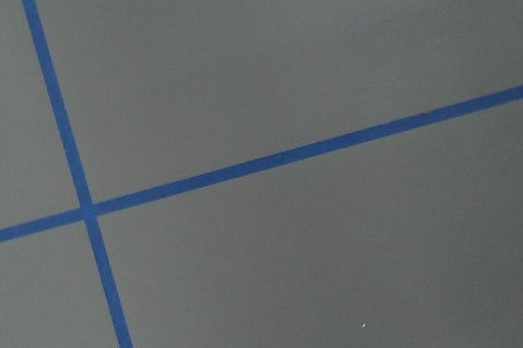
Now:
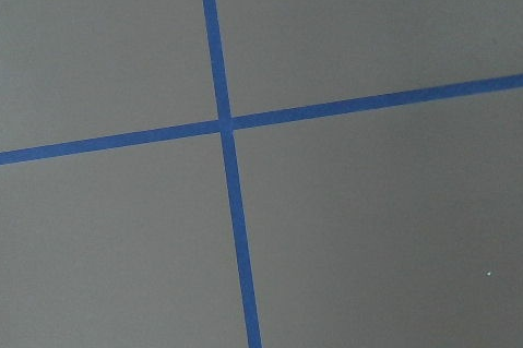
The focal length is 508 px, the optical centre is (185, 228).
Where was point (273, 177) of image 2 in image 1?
[143, 258]
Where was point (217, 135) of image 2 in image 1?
[81, 223]
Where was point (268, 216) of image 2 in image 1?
[143, 298]
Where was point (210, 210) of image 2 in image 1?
[84, 299]
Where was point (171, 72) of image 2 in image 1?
[27, 165]
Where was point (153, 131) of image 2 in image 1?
[16, 227]
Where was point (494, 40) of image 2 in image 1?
[336, 99]
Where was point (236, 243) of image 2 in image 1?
[115, 330]
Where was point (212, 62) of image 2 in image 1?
[66, 151]
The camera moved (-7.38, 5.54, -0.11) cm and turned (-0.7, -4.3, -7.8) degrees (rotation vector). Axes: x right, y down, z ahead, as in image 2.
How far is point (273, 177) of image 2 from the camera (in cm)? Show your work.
Same point in image 1: (143, 258)
Lens distortion: small
With the camera's turn undone = (143, 258) rotated by (0.7, 4.3, 7.8) degrees = (178, 248)
Disparity in x = 178 - 273 = -95 px
Pixels from centre = 178 - 185 = -7 px
Depth = (focal length × move right - pixels from centre × move ahead) / disparity = (508 × (-7.38) - (-7) × (-0.11)) / (-95) = (-3749.04 - 0.77) / (-95) = -3749.81 / (-95) = 39.5 cm
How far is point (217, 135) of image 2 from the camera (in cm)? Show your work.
Same point in image 1: (81, 223)
Lens distortion: small
With the camera's turn undone = (81, 223) rotated by (0.7, 4.3, 7.8) degrees = (122, 206)
Disparity in x = 122 - 217 = -95 px
Pixels from centre = 122 - 185 = -63 px
Depth = (focal length × move right - pixels from centre × move ahead) / disparity = (508 × (-7.38) - (-63) × (-0.11)) / (-95) = (-3749.04 - 6.93) / (-95) = -3755.97 / (-95) = 39.5 cm
